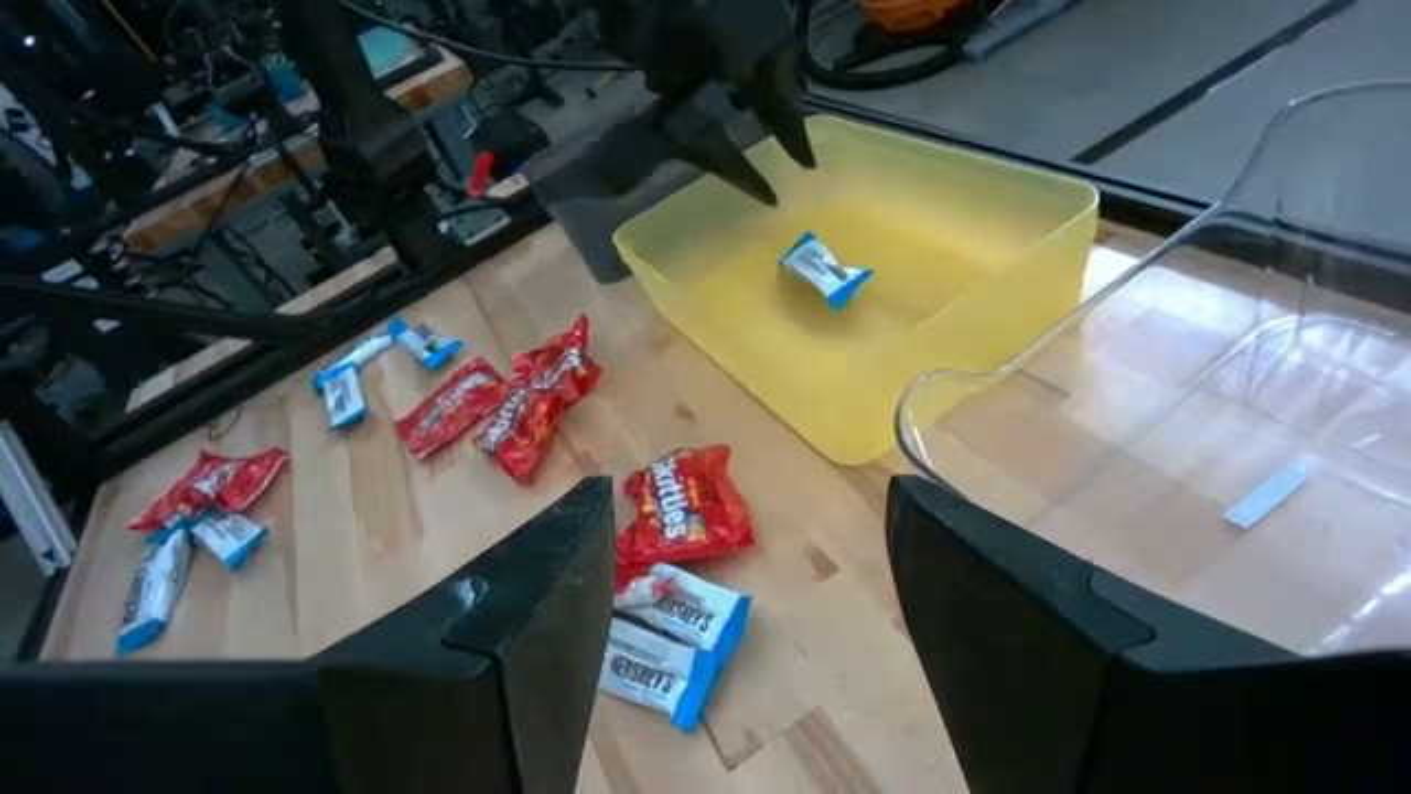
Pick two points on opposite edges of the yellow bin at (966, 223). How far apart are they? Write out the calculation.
Physical size ≈ 19.7 cm
Edges: (720, 364), (992, 159)
Size in the image = √((992 − 720)² + (364 − 159)²) = 341 px
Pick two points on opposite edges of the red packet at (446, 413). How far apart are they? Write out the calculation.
Physical size ≈ 7.4 cm
Edges: (407, 447), (494, 372)
Size in the image = √((494 − 407)² + (447 − 372)²) = 115 px
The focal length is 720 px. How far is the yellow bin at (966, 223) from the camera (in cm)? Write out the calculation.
Distance from the camera = focal length × physical size ÷ size in the image = 720 × 19.7 ÷ 341 = 41.6 cm
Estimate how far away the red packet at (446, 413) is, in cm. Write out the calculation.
Distance from the camera = focal length × physical size ÷ size in the image = 720 × 7.4 ÷ 115 = 46.3 cm
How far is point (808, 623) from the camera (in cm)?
29.8
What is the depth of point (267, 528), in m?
0.443
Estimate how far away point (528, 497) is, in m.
0.397
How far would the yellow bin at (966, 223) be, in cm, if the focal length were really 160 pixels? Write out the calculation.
Distance from the camera = focal length × physical size ÷ size in the image = 160 × 19.7 ÷ 341 = 9.2 cm
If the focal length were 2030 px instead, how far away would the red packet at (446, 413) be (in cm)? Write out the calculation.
Distance from the camera = focal length × physical size ÷ size in the image = 2030 × 7.4 ÷ 115 = 130.6 cm
